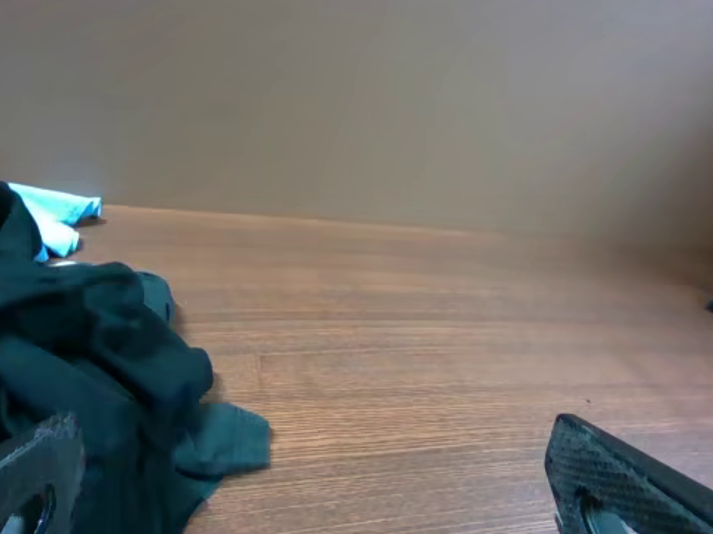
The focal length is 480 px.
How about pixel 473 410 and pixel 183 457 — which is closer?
pixel 183 457

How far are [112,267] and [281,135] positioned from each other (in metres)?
0.32

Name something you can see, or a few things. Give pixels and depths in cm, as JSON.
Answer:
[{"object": "plain brown wall", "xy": [361, 103], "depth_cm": 58.6}]

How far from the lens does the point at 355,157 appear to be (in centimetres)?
62.4

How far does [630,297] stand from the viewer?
64.5cm

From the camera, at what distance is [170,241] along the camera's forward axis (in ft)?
1.67

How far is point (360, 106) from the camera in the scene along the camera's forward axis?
58.7cm

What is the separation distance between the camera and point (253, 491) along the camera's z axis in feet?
0.90

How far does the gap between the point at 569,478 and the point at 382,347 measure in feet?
1.11

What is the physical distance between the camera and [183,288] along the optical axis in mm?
439

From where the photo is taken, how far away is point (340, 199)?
0.65m

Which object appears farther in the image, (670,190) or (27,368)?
(670,190)

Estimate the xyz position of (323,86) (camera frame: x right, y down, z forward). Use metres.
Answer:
(-0.040, -0.211, 0.562)

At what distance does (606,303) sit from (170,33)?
59.2 cm

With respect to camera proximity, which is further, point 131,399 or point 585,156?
point 585,156

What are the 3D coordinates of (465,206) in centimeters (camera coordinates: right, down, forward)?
(15.6, -8.7, 71.4)

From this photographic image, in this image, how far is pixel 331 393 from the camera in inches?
14.25

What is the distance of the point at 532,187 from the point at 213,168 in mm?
458
